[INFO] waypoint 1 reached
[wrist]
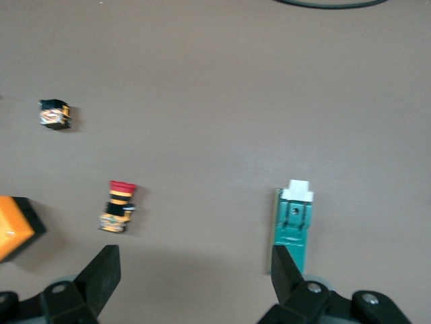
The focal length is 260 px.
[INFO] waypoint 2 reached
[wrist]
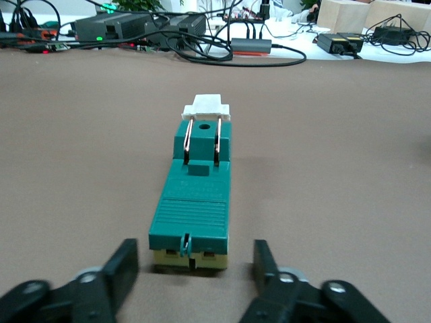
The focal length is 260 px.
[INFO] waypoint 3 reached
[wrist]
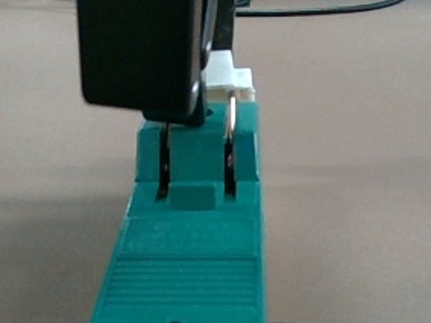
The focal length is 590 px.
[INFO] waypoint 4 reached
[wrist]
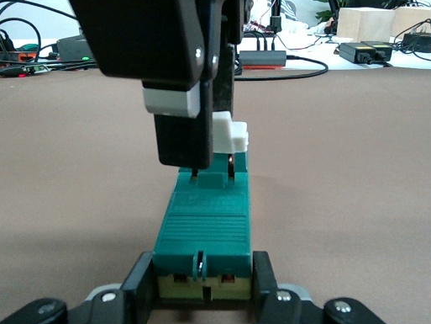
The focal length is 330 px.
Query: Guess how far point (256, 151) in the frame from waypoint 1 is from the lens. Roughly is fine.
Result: ~41 centimeters.
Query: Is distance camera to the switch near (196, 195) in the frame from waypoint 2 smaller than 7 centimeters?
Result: No.
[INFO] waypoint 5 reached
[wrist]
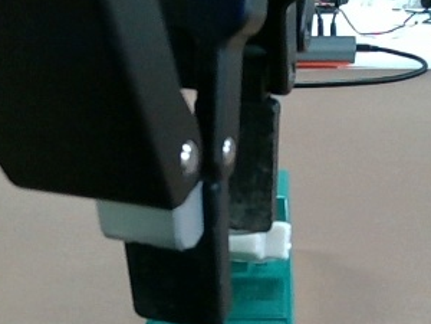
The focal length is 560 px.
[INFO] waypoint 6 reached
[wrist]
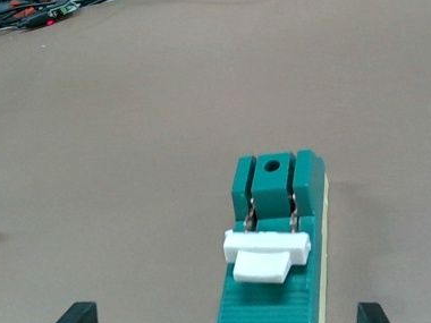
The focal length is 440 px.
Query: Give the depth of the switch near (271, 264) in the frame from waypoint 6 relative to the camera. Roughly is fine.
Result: ~19 centimeters.
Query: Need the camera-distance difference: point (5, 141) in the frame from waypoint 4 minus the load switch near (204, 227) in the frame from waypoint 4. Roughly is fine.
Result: ~19 centimeters.
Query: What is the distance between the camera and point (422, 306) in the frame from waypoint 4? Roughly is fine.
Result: ~14 centimeters.
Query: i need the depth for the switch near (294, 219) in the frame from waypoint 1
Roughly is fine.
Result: ~34 centimeters.
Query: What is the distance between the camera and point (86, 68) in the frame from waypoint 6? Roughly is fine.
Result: ~52 centimeters.
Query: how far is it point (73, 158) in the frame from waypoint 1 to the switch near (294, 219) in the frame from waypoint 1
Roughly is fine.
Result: ~36 centimeters.
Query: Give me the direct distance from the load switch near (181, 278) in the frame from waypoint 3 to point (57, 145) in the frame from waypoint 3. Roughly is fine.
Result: ~17 centimeters.
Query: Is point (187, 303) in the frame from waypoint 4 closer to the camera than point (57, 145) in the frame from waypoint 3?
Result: Yes.
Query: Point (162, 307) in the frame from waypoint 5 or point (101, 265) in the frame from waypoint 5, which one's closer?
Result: Point (162, 307) in the frame from waypoint 5.
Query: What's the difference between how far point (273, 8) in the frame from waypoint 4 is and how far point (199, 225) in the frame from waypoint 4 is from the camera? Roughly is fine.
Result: ~112 centimeters.
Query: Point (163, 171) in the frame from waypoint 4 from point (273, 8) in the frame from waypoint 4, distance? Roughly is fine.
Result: ~122 centimeters.
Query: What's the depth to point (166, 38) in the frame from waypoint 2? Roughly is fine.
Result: ~60 centimeters.
